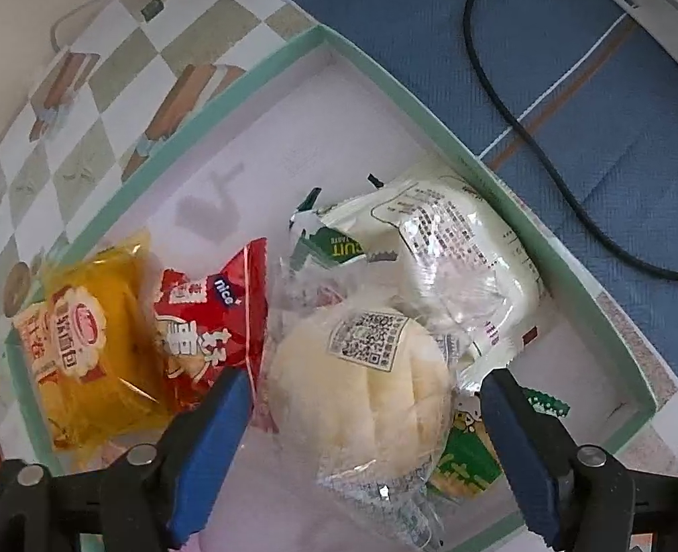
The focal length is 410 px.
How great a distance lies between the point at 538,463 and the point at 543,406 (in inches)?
3.07

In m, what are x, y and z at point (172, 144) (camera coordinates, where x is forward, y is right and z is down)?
(0.197, -0.088, -0.068)

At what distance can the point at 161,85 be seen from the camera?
9.65 inches

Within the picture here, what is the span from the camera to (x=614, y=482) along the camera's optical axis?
60mm

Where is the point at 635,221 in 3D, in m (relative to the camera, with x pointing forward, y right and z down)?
(0.151, 0.134, -0.024)

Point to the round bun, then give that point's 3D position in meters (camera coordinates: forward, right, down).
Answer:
(362, 395), at (0.103, 0.006, 0.030)

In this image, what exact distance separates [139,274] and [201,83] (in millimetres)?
126

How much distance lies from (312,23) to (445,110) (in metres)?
0.105

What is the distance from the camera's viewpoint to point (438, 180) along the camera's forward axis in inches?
6.36

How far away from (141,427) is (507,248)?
181 millimetres

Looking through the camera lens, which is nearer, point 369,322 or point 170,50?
point 369,322

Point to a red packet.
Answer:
[214, 321]

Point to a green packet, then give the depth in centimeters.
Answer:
[463, 455], 13.7 centimeters

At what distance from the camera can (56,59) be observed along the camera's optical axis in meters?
0.299

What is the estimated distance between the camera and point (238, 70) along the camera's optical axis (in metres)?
0.226

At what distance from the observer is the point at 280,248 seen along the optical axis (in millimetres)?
195

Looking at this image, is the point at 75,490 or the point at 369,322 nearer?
the point at 75,490

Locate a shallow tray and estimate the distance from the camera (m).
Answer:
(221, 106), 0.195 m

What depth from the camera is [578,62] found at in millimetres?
170

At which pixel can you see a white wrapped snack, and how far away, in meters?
(449,247), 0.138 meters

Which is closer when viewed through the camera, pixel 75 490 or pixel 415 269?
pixel 75 490

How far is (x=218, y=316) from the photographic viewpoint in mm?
151
